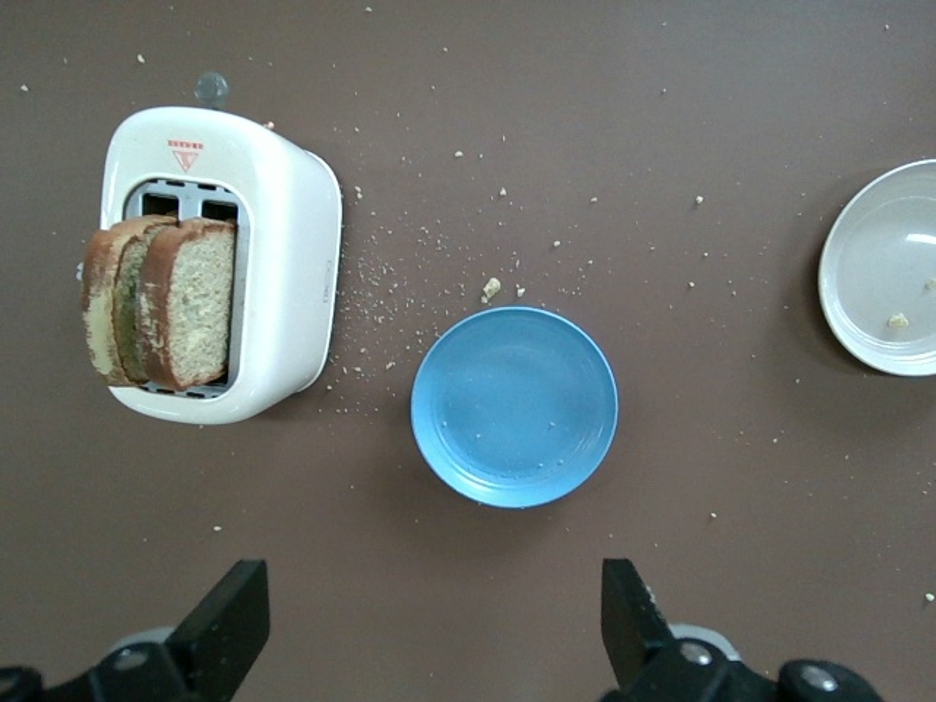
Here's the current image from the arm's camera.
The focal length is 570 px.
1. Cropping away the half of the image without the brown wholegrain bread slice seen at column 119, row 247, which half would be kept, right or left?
left
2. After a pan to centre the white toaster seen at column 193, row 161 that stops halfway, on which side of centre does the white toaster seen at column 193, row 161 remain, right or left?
left
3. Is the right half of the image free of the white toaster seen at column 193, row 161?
yes
